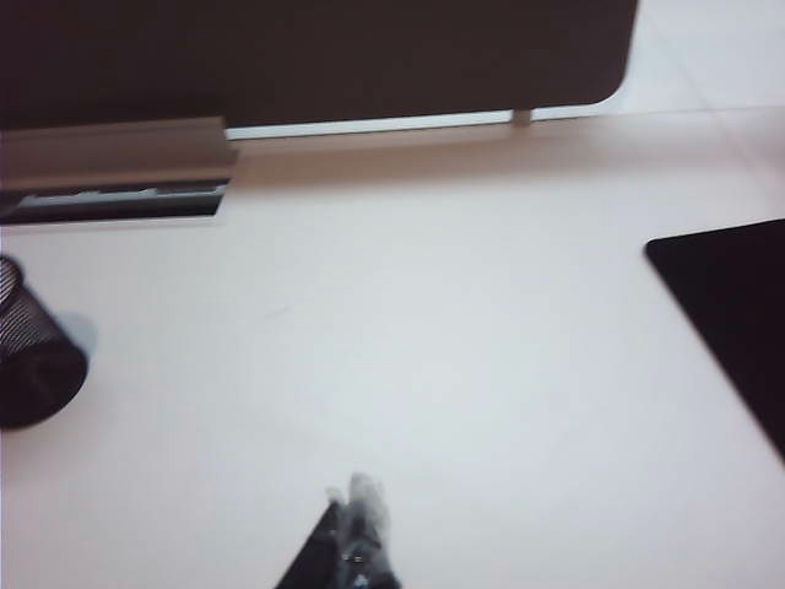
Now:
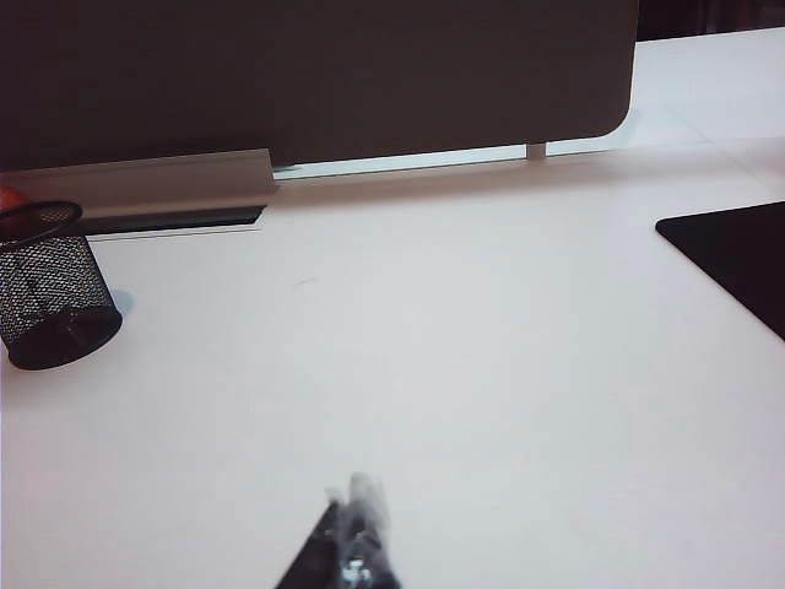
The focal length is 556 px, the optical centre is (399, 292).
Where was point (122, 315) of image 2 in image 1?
[88, 357]
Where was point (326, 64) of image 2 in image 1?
[287, 20]
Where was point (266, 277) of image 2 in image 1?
[234, 302]
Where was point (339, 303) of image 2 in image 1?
[313, 347]
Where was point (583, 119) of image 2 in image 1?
[577, 88]
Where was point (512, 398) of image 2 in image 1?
[490, 496]
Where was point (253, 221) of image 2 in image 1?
[213, 211]
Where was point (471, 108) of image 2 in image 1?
[454, 73]
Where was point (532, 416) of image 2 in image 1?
[510, 522]
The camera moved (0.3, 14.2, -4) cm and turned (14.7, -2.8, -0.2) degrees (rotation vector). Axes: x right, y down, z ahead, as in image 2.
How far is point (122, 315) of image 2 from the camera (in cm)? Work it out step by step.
Same point in image 1: (88, 357)
Lens distortion: small
Without the rotation = (88, 357) rotated by (-14.7, 2.8, 0.2) degrees = (104, 505)
Shift in y = 505 - 315 = 190 px
Pixels from centre = 505 - 292 = 213 px
Depth = (focal length * move down - pixels from centre * move ahead) / shift = (556 * 14.2 - 213 * (-4)) / 190 = (7895.2 - (-852)) / 190 = 8747.2 / 190 = 46.0 cm
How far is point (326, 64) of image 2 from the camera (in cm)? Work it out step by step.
Same point in image 1: (287, 20)
Lens distortion: small
Without the rotation = (287, 20) rotated by (-14.7, 2.8, 0.2) degrees = (324, 181)
Shift in y = 181 - 64 = 117 px
Pixels from centre = 181 - 292 = -111 px
Depth = (focal length * move down - pixels from centre * move ahead) / shift = (556 * 14.2 - (-111) * (-4)) / 117 = (7895.2 - 444) / 117 = 7451.2 / 117 = 63.7 cm
